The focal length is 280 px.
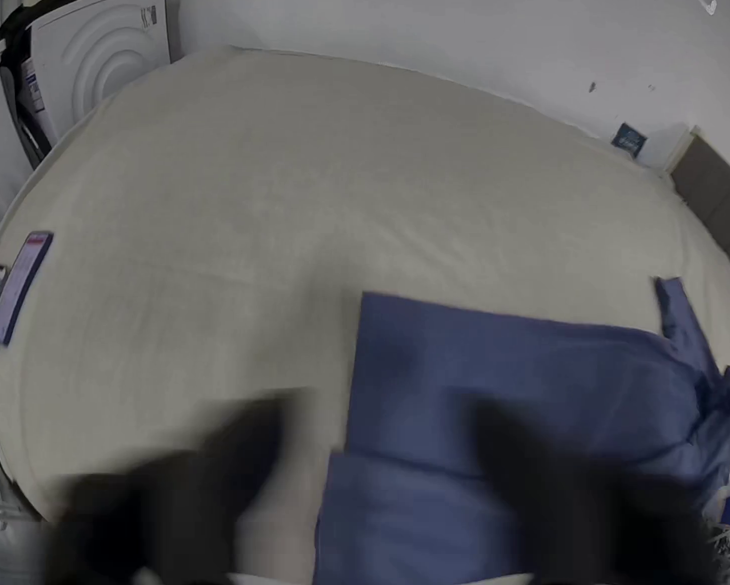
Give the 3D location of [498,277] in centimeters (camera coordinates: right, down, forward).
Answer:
(13.6, -1.3, 26.9)

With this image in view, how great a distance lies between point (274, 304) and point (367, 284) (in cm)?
8.2

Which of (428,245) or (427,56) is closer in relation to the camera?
(428,245)

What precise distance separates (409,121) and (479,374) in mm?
413

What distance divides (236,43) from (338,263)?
1.100m

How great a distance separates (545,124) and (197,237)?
815mm

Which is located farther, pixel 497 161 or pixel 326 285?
pixel 497 161

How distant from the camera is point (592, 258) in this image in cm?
30.7

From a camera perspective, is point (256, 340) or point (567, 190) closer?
point (256, 340)

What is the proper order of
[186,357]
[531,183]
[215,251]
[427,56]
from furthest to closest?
[427,56]
[531,183]
[215,251]
[186,357]

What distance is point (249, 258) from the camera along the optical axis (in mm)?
248

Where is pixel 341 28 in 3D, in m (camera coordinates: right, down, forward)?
(-0.092, -0.857, 0.659)

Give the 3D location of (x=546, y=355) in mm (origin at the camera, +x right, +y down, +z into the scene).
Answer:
(169, 63, 229)

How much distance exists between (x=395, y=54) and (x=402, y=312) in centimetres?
93.4

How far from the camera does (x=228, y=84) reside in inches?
17.58

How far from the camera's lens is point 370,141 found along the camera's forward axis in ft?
1.210

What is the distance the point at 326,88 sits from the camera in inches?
18.22

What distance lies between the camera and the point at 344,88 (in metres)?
0.473

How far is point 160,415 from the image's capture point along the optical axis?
173 millimetres

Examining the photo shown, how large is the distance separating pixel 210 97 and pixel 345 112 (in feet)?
0.912

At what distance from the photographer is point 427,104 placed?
1.576ft

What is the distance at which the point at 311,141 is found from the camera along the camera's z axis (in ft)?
1.156

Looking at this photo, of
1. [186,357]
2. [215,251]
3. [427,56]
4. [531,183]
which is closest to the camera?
[186,357]
